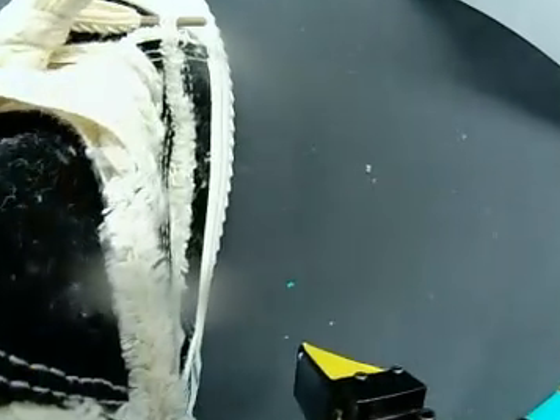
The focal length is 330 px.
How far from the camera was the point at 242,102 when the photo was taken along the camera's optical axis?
0.14 metres

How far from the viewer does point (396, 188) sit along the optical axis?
0.17 meters

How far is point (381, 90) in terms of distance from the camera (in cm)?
16.6

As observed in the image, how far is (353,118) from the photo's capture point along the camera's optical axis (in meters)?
0.16

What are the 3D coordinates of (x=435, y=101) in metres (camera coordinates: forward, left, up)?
(0.177, -0.096, 0.065)

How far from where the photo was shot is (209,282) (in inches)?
5.53

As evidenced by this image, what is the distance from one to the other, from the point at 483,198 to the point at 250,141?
0.520 feet

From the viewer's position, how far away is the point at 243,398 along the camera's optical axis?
5.92 inches

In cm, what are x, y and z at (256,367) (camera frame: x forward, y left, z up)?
(15.2, 0.9, -7.8)

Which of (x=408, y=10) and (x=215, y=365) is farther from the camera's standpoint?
(x=408, y=10)

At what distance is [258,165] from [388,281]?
0.09 meters

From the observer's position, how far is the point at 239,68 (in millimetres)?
144

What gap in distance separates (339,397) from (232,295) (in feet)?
0.27

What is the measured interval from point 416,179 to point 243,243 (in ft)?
0.33

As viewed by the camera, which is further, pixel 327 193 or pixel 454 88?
pixel 454 88

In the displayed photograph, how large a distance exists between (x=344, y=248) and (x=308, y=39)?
106mm

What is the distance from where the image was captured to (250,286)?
14.9 centimetres

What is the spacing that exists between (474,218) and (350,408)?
169 mm

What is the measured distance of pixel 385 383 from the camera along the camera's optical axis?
75mm

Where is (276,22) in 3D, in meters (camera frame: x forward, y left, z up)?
(0.149, -0.003, 0.094)
